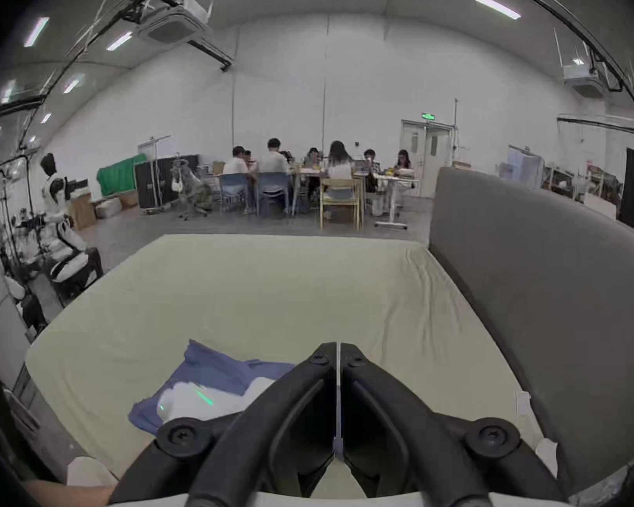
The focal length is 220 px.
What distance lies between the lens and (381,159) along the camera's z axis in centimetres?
548.2

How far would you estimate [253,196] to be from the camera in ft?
12.39

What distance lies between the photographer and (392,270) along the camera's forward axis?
1.02m

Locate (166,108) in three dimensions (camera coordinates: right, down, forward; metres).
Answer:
(-5.014, -4.626, 5.138)

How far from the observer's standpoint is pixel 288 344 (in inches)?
24.81

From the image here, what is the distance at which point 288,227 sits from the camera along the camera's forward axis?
128.09 inches

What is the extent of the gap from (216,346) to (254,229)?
271.7cm

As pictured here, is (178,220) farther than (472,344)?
Yes

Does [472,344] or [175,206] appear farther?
[175,206]

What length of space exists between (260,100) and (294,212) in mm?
3871

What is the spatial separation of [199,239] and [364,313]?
49.47 inches

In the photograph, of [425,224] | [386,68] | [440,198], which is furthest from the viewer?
[386,68]

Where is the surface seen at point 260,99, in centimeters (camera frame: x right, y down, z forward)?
(-165.1, -418.6, 504.8)

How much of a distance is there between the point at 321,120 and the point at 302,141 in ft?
2.48

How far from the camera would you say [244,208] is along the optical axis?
4389 millimetres

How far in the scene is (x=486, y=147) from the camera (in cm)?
485.7

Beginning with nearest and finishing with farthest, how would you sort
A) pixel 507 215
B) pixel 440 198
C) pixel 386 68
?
pixel 507 215 < pixel 440 198 < pixel 386 68

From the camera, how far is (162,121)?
532.9 cm

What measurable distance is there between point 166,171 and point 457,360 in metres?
6.30

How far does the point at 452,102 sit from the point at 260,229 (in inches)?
242.09

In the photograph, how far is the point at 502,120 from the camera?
4.37m

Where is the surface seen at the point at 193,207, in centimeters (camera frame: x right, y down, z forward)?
(-250.7, -92.5, 403.0)

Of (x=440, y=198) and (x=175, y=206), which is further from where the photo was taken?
(x=175, y=206)
